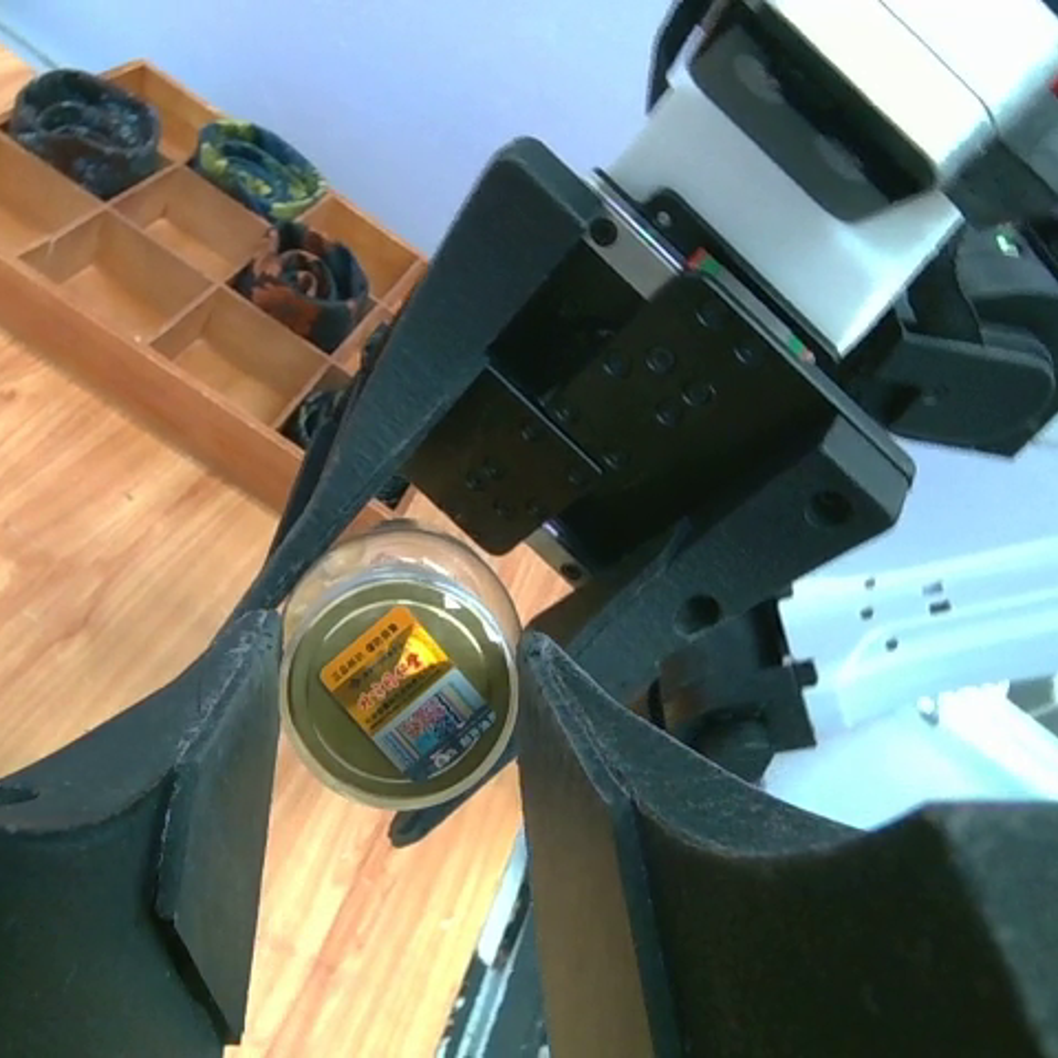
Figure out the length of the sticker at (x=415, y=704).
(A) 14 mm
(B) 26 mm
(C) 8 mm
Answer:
B
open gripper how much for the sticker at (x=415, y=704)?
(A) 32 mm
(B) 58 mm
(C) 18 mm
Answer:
C
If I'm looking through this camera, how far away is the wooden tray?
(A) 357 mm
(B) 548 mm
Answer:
B
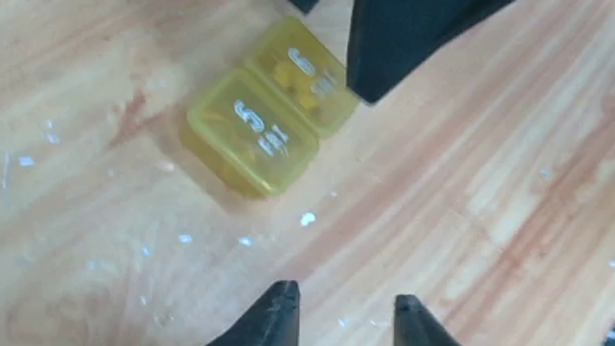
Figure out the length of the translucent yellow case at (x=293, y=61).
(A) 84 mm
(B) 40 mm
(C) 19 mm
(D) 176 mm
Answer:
B
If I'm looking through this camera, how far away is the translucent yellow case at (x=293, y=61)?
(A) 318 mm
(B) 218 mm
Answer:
B
